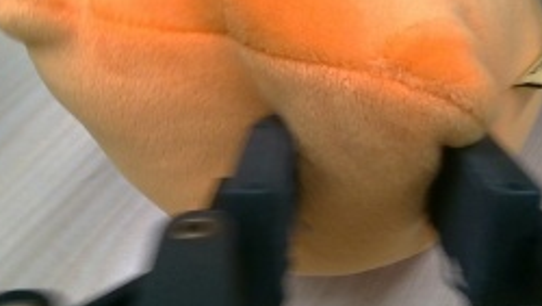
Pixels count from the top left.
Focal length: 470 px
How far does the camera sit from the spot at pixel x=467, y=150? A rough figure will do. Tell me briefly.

Maybe 8 cm.

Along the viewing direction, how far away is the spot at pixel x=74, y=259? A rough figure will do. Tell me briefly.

The camera is 18 cm from the spot at pixel x=74, y=259.

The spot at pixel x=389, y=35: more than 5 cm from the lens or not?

Yep.

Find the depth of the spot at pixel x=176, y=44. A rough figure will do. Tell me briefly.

Close to 9 cm.

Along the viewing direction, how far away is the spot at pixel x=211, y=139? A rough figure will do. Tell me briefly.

Approximately 10 cm.

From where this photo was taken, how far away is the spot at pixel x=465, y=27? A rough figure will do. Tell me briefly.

The camera is 8 cm from the spot at pixel x=465, y=27.

